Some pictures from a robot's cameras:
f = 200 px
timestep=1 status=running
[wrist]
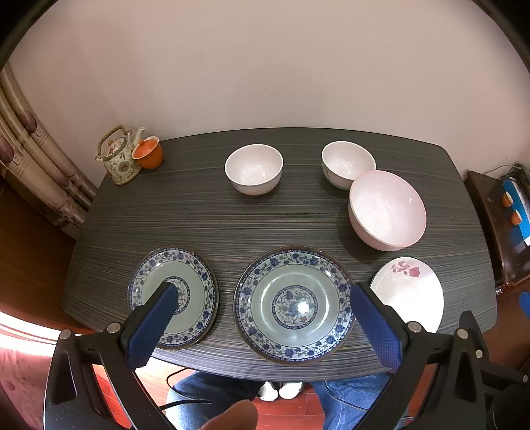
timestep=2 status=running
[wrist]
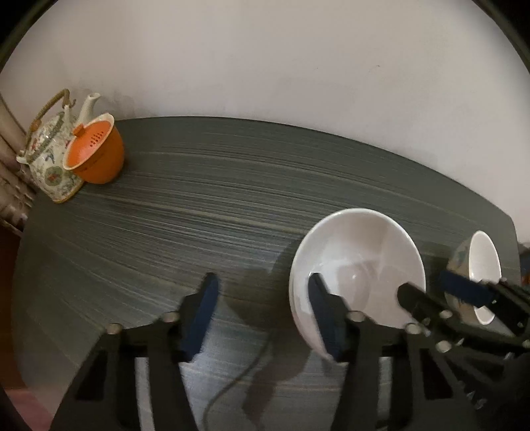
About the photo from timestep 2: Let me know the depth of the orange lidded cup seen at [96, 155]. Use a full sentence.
The distance between the lens and the orange lidded cup seen at [96, 155] is 17.0 centimetres.
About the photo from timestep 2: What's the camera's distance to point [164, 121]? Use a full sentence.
Seen from the camera, point [164, 121] lies at a depth of 26.4 centimetres.
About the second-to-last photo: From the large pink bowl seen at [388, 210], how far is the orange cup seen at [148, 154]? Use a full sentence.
The straight-line distance between the large pink bowl seen at [388, 210] and the orange cup seen at [148, 154] is 57.4 centimetres.
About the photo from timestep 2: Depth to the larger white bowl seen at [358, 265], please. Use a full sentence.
The camera depth at the larger white bowl seen at [358, 265] is 15.4 centimetres.
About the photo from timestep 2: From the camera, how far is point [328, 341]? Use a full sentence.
The depth of point [328, 341] is 7.1 centimetres.
